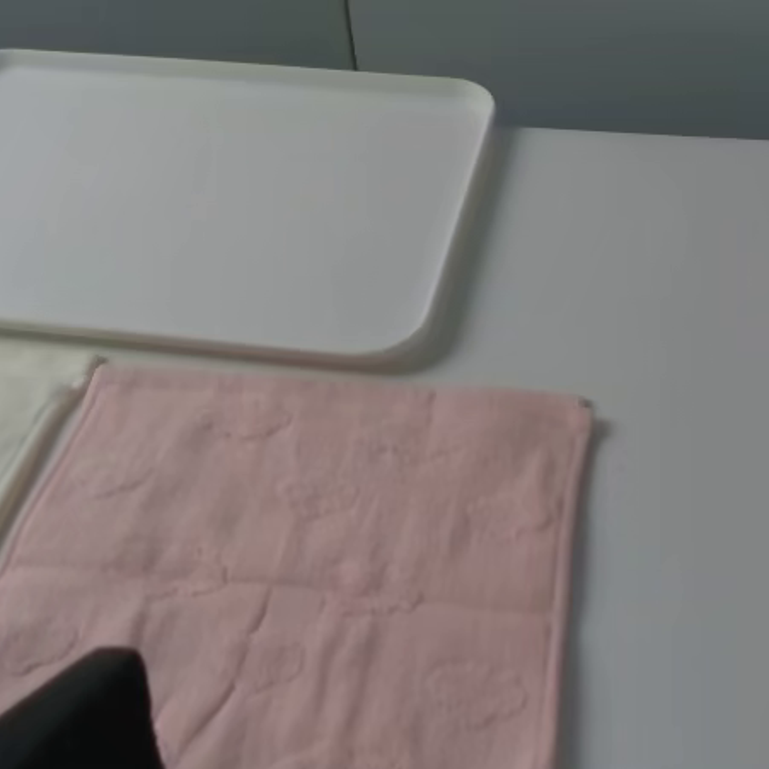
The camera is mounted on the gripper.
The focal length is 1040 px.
Robot self-check: advance 20 cm in gripper direction; still short of the tray near [420, 333]? Answer yes or no.
Answer: yes
How far to the side of the end effector does the tray near [420, 333] lie? Reply in plain English.
Answer: Measured left/right from the fingertips, the tray near [420, 333] sits 4.1 cm left.
